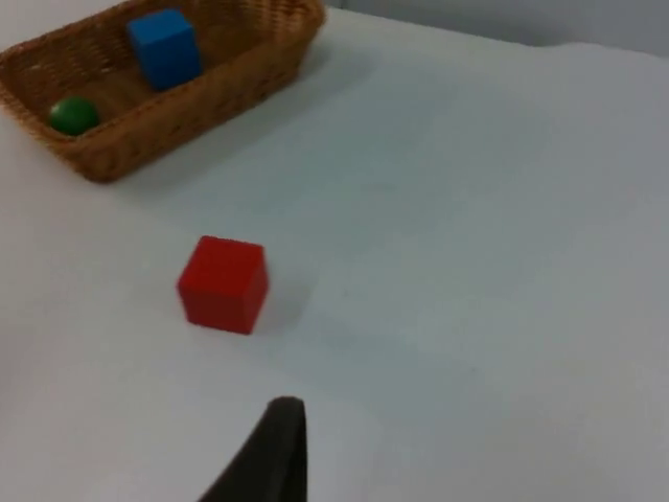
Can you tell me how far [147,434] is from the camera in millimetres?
417

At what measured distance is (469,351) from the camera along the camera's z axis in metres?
0.453

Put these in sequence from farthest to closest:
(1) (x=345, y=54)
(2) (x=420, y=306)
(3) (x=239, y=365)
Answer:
(1) (x=345, y=54), (2) (x=420, y=306), (3) (x=239, y=365)

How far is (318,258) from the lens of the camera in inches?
20.15

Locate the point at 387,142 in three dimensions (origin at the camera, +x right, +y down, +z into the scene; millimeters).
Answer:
(51, -120, 605)

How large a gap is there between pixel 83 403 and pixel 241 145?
28.3cm

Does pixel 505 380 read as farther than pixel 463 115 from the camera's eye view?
No

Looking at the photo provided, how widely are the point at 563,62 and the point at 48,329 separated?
0.568 m

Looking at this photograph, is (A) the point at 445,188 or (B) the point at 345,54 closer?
(A) the point at 445,188

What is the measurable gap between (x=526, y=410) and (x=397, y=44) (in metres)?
0.455

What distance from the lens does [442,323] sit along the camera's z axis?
469 millimetres

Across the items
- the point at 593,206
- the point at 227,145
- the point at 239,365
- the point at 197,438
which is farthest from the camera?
the point at 227,145

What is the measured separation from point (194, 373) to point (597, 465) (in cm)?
26.8

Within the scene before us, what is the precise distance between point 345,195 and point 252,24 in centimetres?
27.1

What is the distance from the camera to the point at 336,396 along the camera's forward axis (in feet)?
1.417

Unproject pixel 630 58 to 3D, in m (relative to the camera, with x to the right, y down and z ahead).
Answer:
(0.318, -0.226, 0.687)

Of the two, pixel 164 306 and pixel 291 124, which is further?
pixel 291 124

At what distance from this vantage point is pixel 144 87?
655mm

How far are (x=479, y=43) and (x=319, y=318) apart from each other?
16.23 inches

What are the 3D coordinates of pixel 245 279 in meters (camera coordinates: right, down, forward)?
(-0.060, 0.007, 0.435)

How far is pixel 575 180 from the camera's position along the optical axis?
56.5cm

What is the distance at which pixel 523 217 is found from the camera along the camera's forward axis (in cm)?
53.8

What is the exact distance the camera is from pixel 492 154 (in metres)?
0.590
